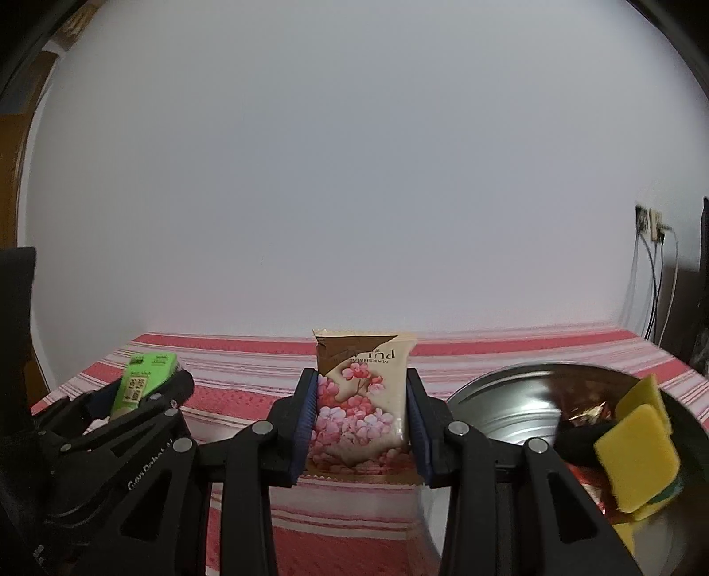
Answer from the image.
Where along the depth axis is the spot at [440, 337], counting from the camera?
0.444 meters.

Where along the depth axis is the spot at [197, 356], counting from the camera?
0.369 meters.

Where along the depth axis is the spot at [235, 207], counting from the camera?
0.420 meters.

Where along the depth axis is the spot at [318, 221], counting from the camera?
0.426 meters.

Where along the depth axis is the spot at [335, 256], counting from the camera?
0.441 meters.

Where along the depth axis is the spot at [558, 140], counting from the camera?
0.360 meters.

